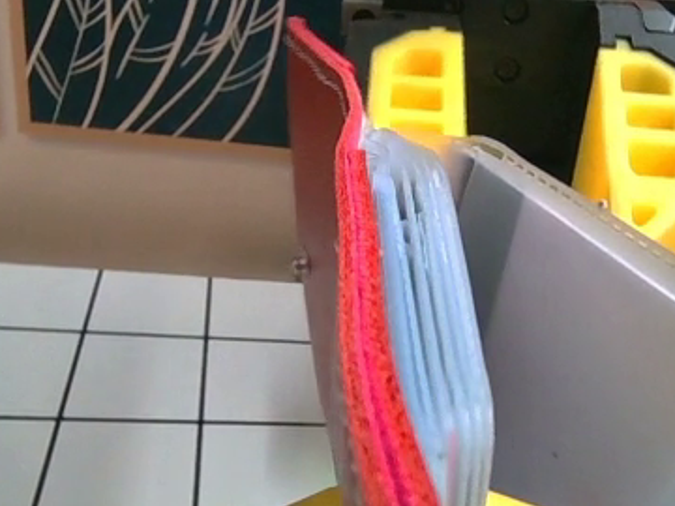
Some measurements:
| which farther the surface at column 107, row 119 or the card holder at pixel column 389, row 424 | surface at column 107, row 119 |
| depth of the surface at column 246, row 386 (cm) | 60.5 |
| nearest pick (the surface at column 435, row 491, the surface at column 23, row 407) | surface at column 435, row 491 |
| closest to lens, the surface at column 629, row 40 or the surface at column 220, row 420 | surface at column 629, row 40 |
